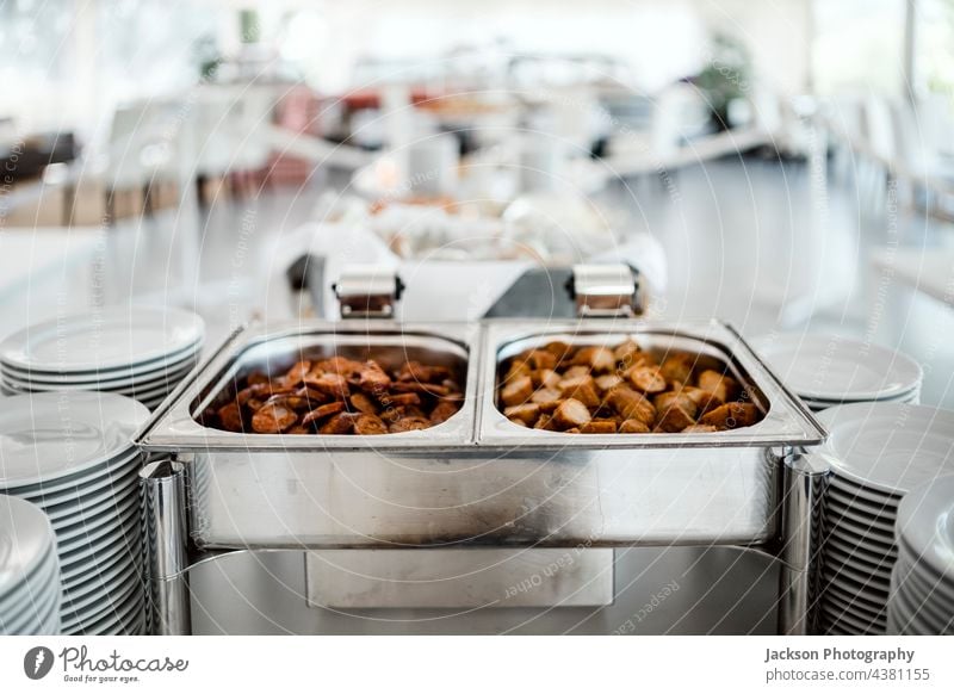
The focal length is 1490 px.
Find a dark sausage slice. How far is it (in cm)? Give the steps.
Location: (731, 415)
Edges: (700, 420), (757, 411)
Apparent span = sqrt((757 - 700)^2 + (420 - 411)^2) = 58 px
Real span ≈ 5.7 cm
Depth = focal length * real span / apparent span = 1490 * 5.7 / 58 = 146.4 cm
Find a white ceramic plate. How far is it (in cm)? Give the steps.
Location: (838, 367)
Edges: (755, 349), (920, 380)
Apparent span = sqrt((920 - 755)^2 + (380 - 349)^2) = 168 px
Real span ≈ 18.6 cm
Depth = focal length * real span / apparent span = 1490 * 18.6 / 168 = 165.0 cm
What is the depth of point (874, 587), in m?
1.39
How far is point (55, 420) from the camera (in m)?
1.52
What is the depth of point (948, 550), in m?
1.17
